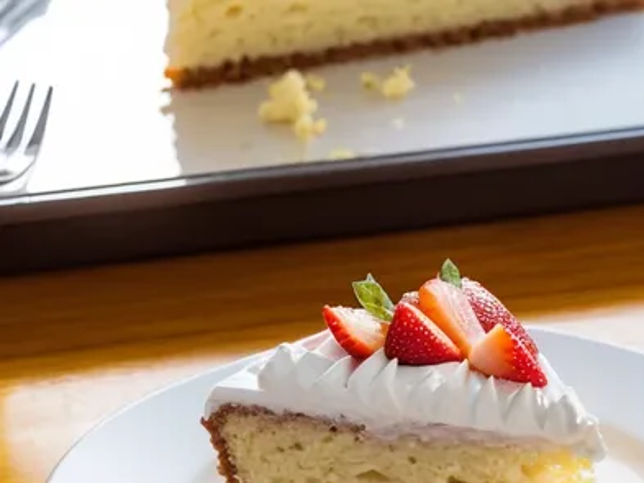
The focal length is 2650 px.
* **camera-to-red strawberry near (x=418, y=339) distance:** 0.830 m.
